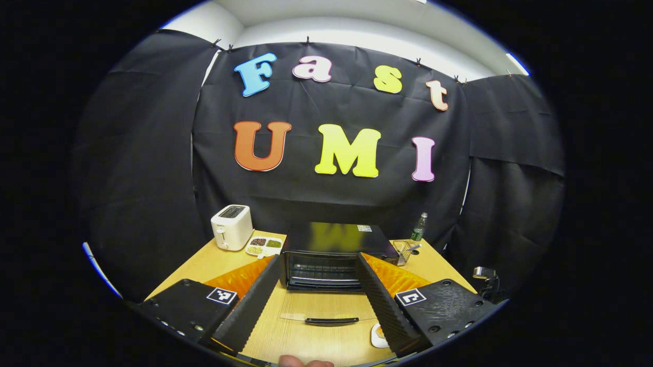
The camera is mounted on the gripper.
**What is the Euclidean distance between the point at (237,156) and the open oven @ (324,258)?
A: 151.6 centimetres
B: 71.3 centimetres
C: 322.5 centimetres
D: 33.5 centimetres**
B

**Could you check if the open oven @ (324,258) is closer to the camera than 20 centimetres?
A: Yes
B: No**
B

**I'd like to know which is nearer the camera: the point at (233,91) or the point at (334,266).
A: the point at (334,266)
B: the point at (233,91)**
A

**How far is the point at (381,123) from where the picture was taken?
A: 118.7 centimetres
B: 170.8 centimetres
C: 82.5 centimetres**
C

**How much further away from here is the point at (339,128) than the point at (267,307)?
A: 49.0 centimetres
B: 23.5 centimetres**
A

**From the camera, how far is the point at (399,204)?
A: 87.6 centimetres
B: 187.2 centimetres
C: 400.0 centimetres
D: 854.8 centimetres**
A

